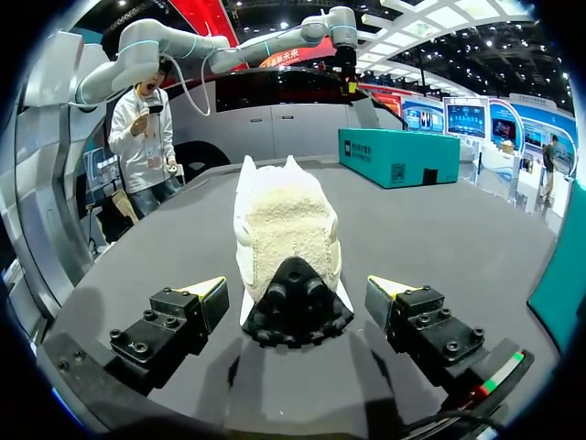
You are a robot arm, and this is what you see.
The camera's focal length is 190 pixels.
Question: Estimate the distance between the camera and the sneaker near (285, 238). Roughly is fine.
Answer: 0.1 meters

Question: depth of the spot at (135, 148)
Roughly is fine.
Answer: 0.8 meters

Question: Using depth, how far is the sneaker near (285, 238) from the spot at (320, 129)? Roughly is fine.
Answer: 2.7 meters

